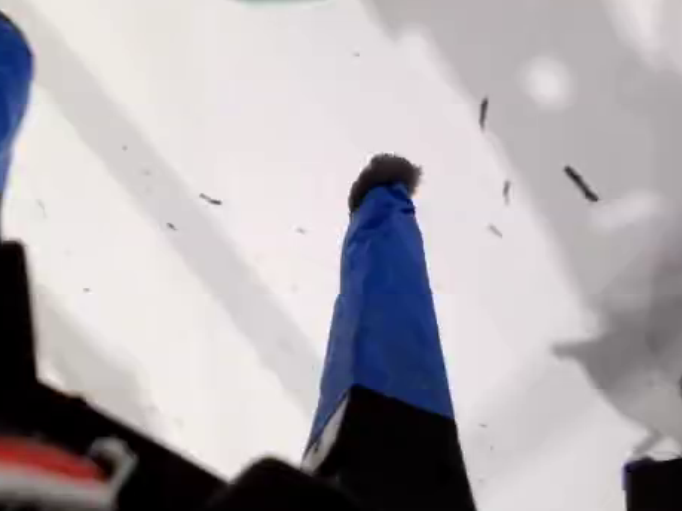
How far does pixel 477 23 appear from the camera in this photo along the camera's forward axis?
0.781ft

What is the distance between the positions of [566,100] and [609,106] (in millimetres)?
14

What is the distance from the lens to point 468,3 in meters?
0.237

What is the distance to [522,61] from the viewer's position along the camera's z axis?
0.774ft

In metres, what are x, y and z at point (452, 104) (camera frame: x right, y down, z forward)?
(0.039, -0.053, 0.256)

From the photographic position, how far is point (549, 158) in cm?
24.7

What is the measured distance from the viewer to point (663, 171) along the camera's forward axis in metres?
0.230

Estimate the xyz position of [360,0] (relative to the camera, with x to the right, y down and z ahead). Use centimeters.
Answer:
(0.7, -9.0, 25.7)

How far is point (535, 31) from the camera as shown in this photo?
0.229 meters

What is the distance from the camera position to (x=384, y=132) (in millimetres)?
278

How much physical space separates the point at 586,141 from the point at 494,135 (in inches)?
1.24

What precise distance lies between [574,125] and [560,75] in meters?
0.017

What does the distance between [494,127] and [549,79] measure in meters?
0.026

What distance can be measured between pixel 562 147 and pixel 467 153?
0.035 m

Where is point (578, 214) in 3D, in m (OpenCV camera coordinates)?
(0.083, -0.014, 0.252)

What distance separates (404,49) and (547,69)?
0.051m

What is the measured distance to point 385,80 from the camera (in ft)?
0.875

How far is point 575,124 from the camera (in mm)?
237
